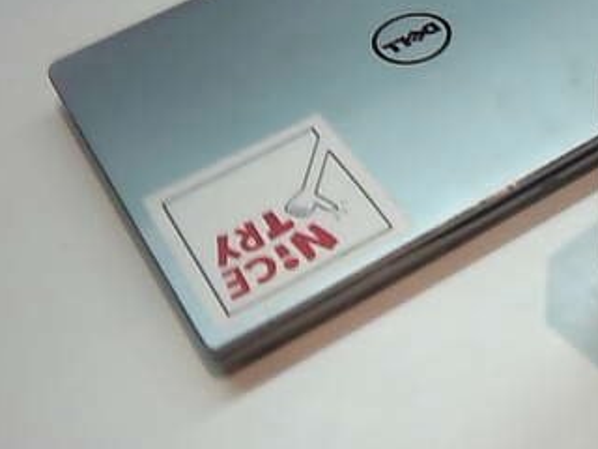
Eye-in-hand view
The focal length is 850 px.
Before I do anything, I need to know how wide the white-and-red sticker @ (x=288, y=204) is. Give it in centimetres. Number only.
8.5

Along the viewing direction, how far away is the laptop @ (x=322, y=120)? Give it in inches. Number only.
15.6

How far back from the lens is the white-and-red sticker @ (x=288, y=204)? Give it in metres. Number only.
0.367

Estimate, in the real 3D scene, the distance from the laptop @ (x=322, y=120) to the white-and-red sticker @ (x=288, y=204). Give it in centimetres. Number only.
5.2

